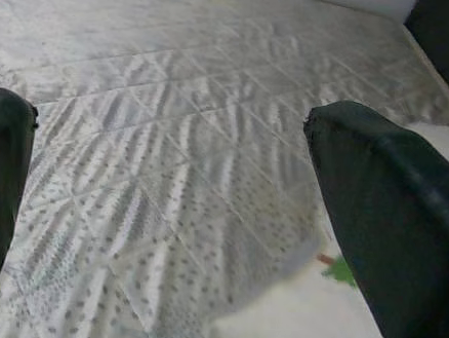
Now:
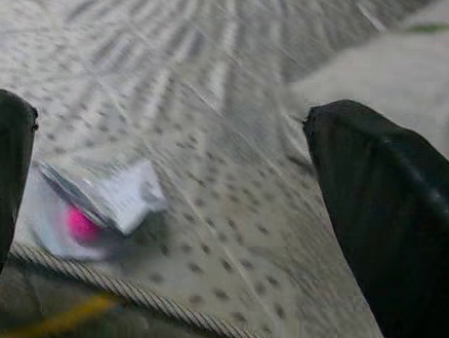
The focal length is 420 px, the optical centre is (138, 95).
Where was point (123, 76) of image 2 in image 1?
[56, 290]
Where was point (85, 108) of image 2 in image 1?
out of view
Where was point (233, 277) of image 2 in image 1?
out of view
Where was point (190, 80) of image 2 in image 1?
[127, 282]
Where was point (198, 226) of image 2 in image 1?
out of view
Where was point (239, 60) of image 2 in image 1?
[184, 232]
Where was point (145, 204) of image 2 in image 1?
out of view
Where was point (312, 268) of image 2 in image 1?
out of view
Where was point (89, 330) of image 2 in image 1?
out of view
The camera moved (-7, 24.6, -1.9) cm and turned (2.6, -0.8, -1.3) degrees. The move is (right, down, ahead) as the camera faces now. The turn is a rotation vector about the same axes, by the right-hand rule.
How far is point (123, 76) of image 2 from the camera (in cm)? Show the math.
Same point in image 1: (56, 290)
Lens distortion: small
With the camera's turn undone = (56, 290) rotated by (-2.6, 0.8, 1.3) degrees = (56, 311)
Disparity in y = 311 − 76 = 235 px
Pixels from centre = 311 − 95 = 216 px
Depth = (focal length × move down − pixels from centre × move ahead) / disparity = (420 × 24.6 − 216 × (-1.9)) / 235 = (10332 − (-410.4)) / 235 = 10742.4 / 235 = 45.7 cm
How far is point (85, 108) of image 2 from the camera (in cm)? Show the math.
Same point in image 1: out of view, so can't triangulate
Depth ≈ 39.8 cm
